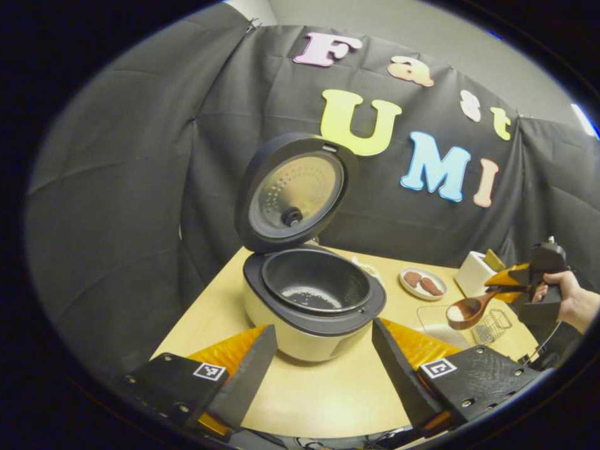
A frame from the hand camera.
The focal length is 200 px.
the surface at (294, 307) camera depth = 28.5 centimetres
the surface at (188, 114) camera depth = 63.0 centimetres
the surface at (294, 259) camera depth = 45.1 centimetres
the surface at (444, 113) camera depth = 64.3 centimetres
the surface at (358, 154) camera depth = 75.1 centimetres
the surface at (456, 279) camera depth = 67.8 centimetres
